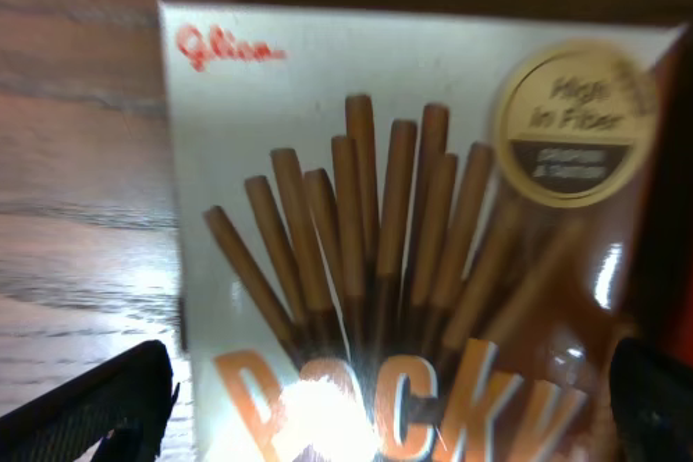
Input: Compute the distance from the fingertips to the box located at column 413, row 149. (in inches) Use a full sentence.
Output: The box located at column 413, row 149 sits 2.0 inches from the gripper's fingertips.
